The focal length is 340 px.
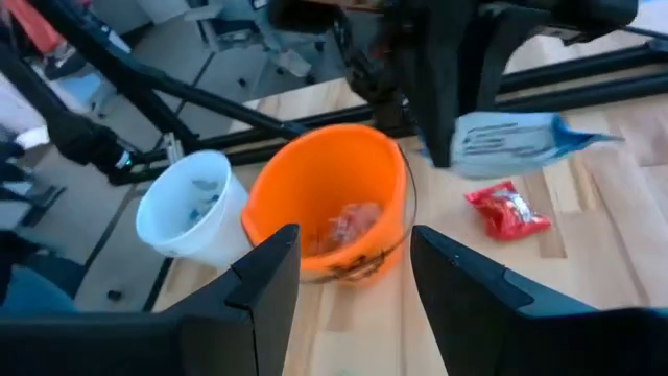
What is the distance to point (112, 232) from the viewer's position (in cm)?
214.7

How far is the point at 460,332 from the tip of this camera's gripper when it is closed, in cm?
4.0

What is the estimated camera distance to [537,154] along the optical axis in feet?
0.47

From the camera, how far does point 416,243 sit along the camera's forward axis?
0.10m

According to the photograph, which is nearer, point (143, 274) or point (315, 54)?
point (143, 274)

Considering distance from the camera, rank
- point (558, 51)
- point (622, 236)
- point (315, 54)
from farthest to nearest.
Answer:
1. point (315, 54)
2. point (558, 51)
3. point (622, 236)

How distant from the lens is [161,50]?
3.81 m

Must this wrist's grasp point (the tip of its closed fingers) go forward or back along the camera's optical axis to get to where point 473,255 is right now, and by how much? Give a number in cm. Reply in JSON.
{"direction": "back", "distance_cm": 2.7}

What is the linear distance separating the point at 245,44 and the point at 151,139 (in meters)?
1.12

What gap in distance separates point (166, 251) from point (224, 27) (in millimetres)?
1979

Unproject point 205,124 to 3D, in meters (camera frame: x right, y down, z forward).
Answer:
(-0.857, -0.415, 2.297)

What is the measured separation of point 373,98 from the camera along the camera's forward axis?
467 millimetres

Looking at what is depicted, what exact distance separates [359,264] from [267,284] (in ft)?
0.84

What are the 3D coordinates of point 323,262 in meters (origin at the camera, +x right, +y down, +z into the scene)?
(-0.007, 0.064, 0.285)

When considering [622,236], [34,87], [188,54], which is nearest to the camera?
[622,236]

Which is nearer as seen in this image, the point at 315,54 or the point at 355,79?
the point at 355,79

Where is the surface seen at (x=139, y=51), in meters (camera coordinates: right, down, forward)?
(-2.354, -1.644, 4.121)

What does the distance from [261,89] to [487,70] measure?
7.855 feet

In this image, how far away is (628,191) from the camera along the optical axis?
0.35 m

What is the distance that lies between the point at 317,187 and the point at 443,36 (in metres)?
0.29

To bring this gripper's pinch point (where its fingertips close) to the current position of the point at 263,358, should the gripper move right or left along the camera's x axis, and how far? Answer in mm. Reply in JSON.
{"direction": "left", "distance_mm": 23}

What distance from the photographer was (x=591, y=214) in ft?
1.15

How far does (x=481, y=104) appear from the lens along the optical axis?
0.17 metres

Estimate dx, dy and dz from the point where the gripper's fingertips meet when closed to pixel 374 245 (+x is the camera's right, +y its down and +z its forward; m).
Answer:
(0.026, 0.033, 0.186)

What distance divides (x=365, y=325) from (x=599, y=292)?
0.738ft

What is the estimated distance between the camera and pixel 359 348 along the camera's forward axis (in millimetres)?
360

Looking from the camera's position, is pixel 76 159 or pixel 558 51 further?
pixel 76 159
